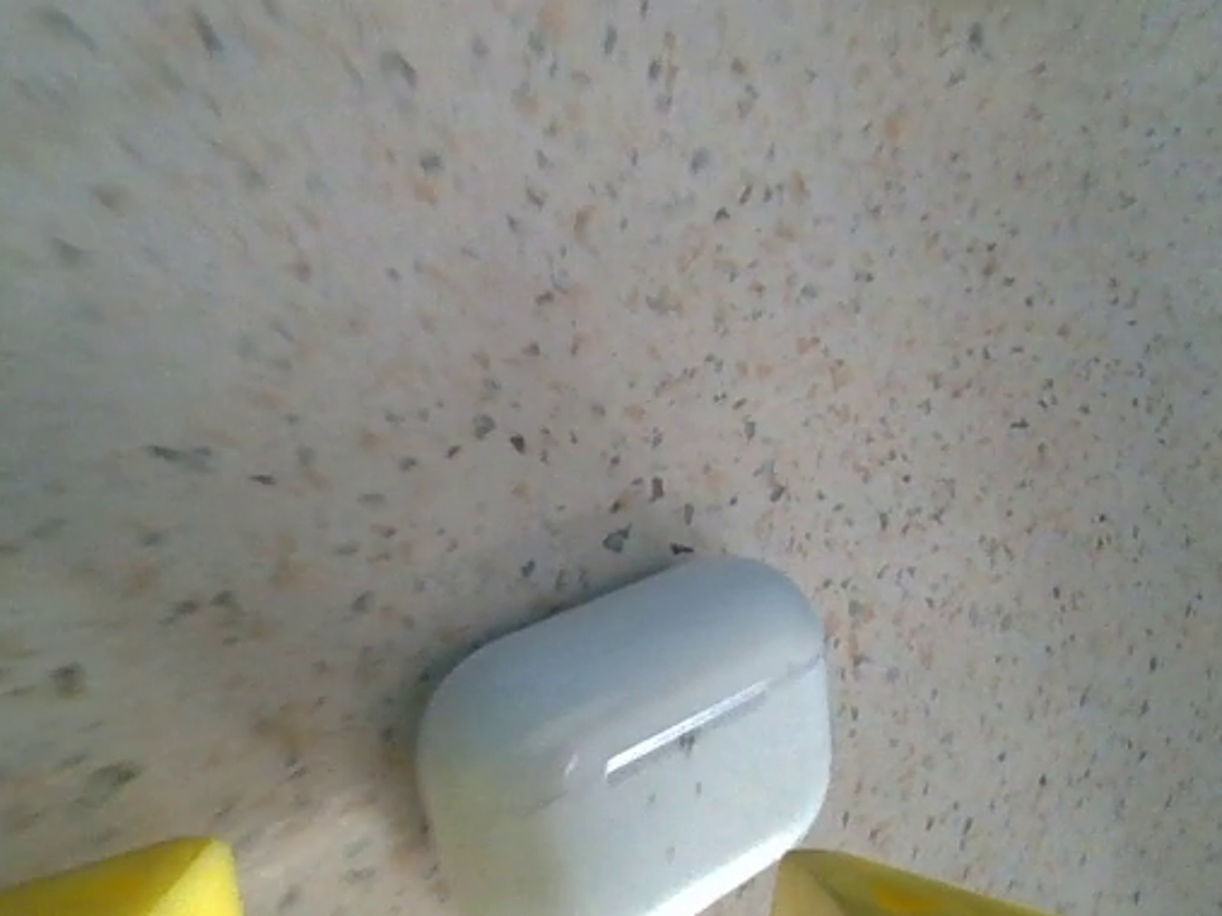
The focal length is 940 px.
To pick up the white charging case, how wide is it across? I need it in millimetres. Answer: 55 millimetres
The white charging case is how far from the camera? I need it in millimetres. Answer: 109 millimetres
